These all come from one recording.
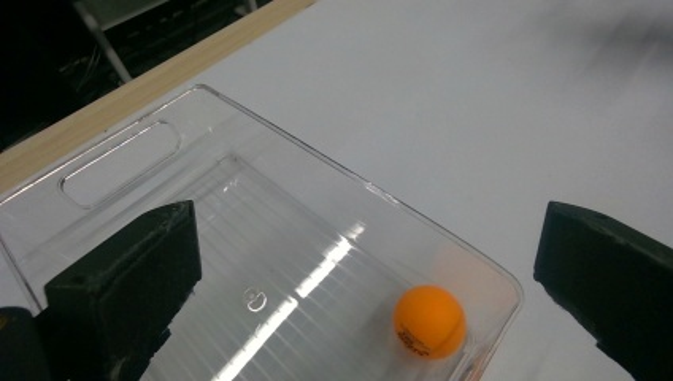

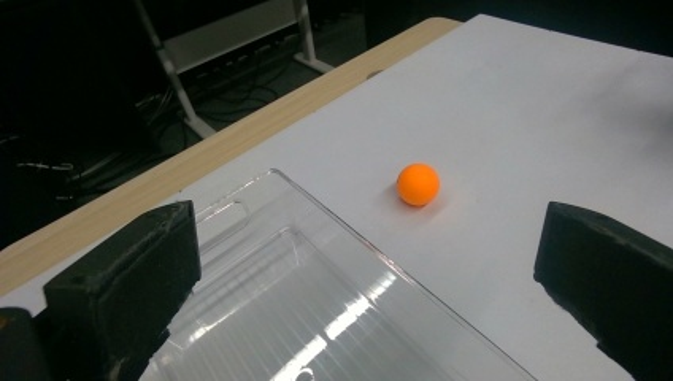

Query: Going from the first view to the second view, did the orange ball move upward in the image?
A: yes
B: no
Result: A
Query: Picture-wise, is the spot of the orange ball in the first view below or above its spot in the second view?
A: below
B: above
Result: A
